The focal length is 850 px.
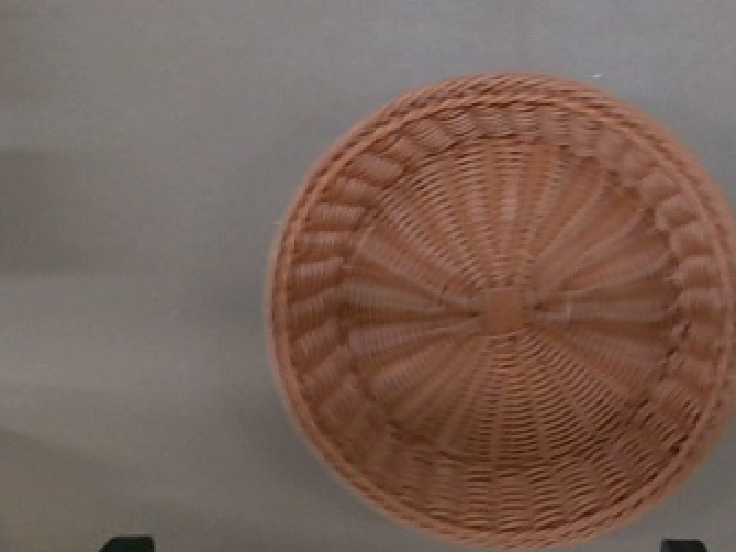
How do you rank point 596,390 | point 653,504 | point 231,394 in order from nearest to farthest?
point 653,504, point 596,390, point 231,394

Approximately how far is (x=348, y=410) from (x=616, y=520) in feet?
0.607

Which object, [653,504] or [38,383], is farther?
[38,383]

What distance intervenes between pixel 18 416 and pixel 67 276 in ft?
0.370

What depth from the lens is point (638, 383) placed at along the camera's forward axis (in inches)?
21.19

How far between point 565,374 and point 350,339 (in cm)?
14.4

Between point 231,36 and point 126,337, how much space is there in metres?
0.220

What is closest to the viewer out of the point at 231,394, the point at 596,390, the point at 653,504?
the point at 653,504

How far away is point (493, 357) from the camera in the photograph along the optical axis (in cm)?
55.6

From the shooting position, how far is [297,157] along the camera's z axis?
0.574m

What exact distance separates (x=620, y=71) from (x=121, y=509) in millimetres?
465

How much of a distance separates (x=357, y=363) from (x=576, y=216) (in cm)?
17.5

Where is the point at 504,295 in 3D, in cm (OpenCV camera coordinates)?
(8.9, 1.3, 54.7)

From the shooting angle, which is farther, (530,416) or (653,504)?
(530,416)

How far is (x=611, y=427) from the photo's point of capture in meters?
0.546

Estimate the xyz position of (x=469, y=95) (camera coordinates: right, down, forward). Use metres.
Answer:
(0.059, -0.104, 0.490)

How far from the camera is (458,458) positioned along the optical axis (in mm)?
573

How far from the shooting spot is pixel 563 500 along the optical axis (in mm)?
541

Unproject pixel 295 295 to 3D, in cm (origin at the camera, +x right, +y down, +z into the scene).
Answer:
(-4.4, 1.2, 54.2)

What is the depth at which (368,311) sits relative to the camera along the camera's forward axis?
1.868ft

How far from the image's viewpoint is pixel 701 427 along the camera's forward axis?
493mm

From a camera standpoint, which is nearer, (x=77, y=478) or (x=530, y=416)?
(x=530, y=416)

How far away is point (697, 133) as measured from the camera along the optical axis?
0.517m
